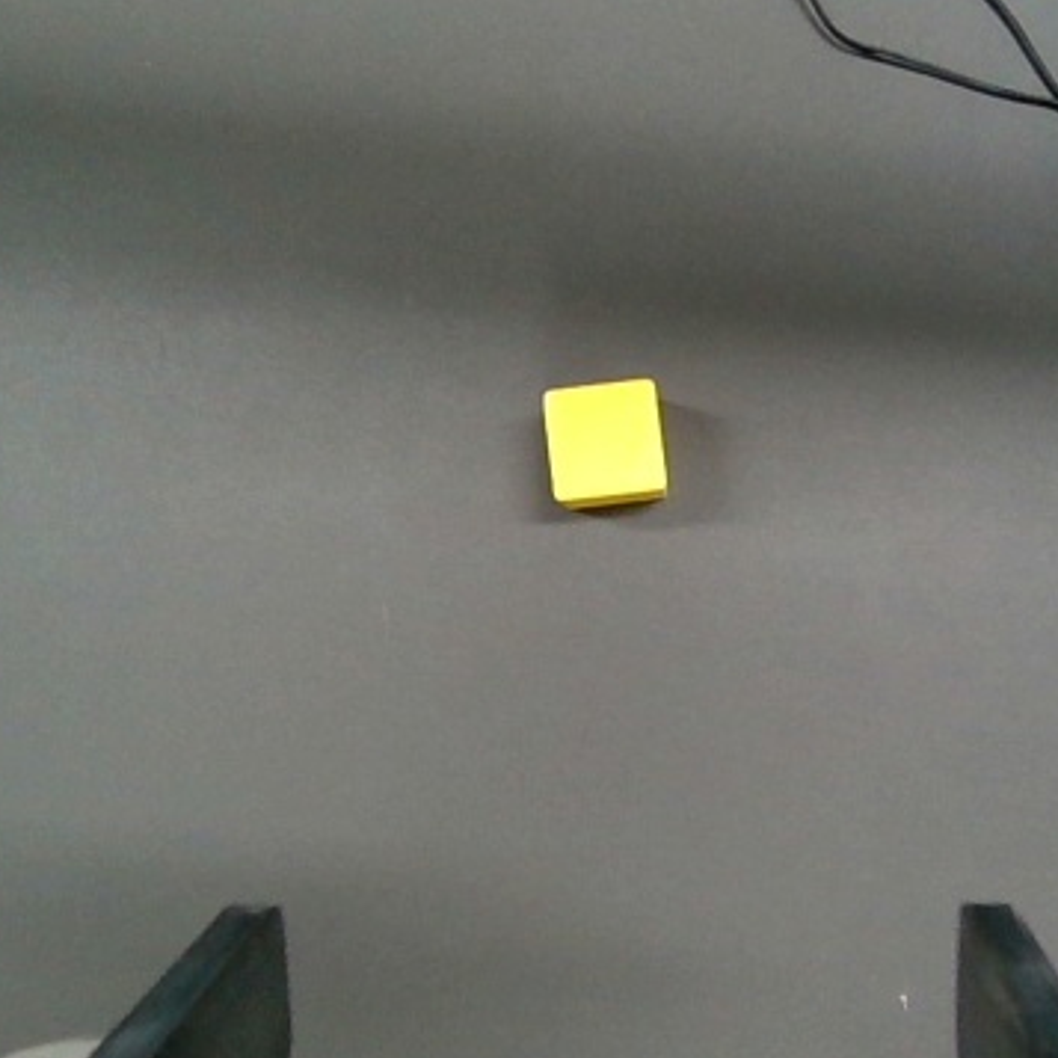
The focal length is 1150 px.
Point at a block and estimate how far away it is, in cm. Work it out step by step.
Position in the image: (609, 443)
Endpoints: (597, 384), (612, 511)
Apparent size = √((612 − 597)² + (511 − 384)²) = 128 px
True size ≈ 5.7 cm
Depth = focal length × true size / apparent size = 1150 × 5.7 / 128 = 51.2 cm
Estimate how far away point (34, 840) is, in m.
0.549
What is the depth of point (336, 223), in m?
0.563
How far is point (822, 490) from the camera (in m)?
0.556
